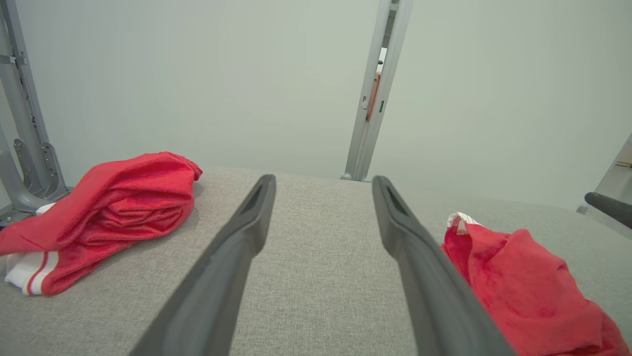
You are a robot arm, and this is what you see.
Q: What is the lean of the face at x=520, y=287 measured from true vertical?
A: 50°
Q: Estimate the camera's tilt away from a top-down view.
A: 62°
